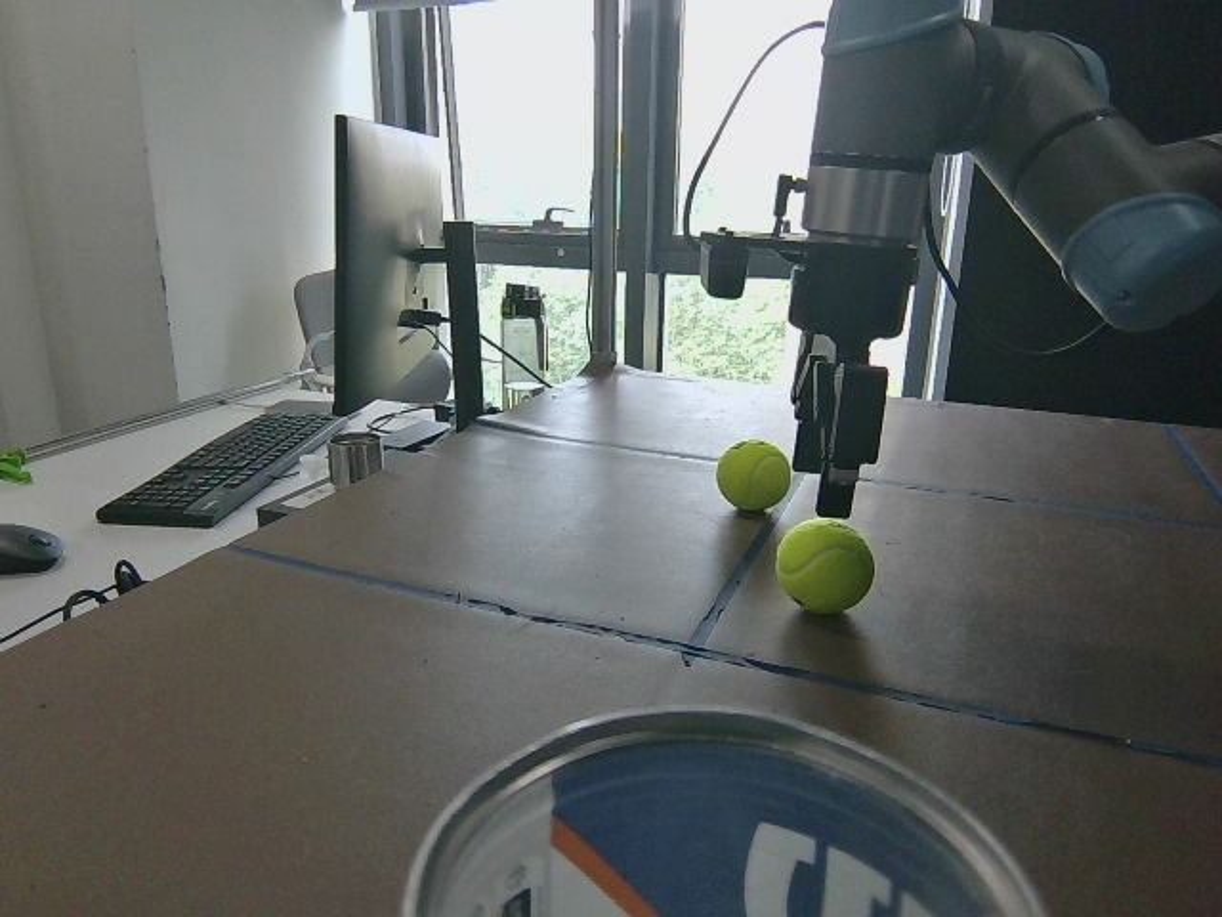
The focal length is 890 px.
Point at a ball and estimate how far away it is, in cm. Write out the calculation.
Position in the image: (825, 562)
Opposite edges: (790, 531), (860, 601)
Span in pixels = √((860 − 790)² + (601 − 531)²) = 99 px
Actual span ≈ 6.7 cm
Distance from the camera = focal length × actual span / span in pixels = 890 × 6.7 / 99 = 60.2 cm
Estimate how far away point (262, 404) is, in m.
1.58
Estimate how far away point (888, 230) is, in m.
0.53
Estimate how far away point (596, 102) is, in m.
1.35
